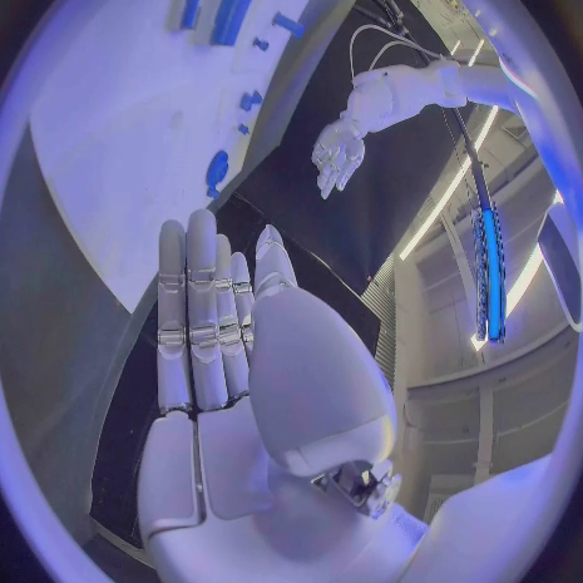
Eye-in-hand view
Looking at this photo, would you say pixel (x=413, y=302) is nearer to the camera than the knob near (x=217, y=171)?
No.
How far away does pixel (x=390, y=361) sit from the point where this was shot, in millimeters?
1419
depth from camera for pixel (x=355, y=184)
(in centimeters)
90.2
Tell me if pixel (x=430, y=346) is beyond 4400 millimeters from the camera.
No.
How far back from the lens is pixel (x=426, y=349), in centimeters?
190.0
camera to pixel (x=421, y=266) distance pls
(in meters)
2.482
